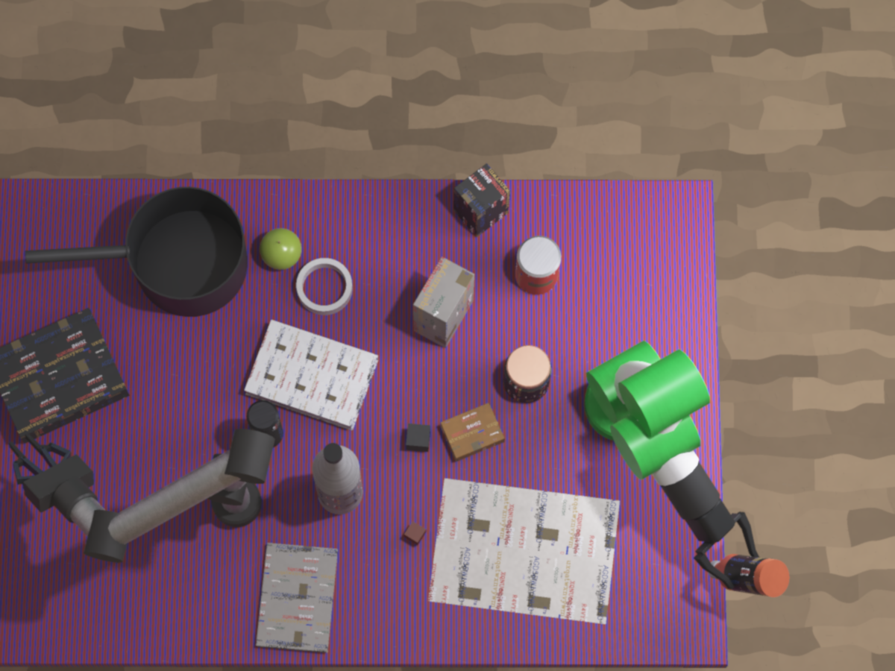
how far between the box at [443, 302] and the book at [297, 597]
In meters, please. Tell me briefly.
distance from the box at [443, 302] to the book at [297, 597] is roughly 0.55 metres
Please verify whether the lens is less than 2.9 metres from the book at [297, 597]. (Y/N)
N
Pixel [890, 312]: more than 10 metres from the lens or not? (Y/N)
N
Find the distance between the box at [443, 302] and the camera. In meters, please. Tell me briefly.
The depth of the box at [443, 302] is 3.93 metres.
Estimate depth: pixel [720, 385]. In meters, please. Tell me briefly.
In this image, the depth of pixel [720, 385] is roughly 4.89 metres.
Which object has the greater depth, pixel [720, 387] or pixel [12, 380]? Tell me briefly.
Checking pixel [720, 387] against pixel [12, 380], the farther from the camera turns out to be pixel [720, 387].
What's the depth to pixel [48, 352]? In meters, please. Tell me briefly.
Measured from the camera, pixel [48, 352] is 4.02 metres away.
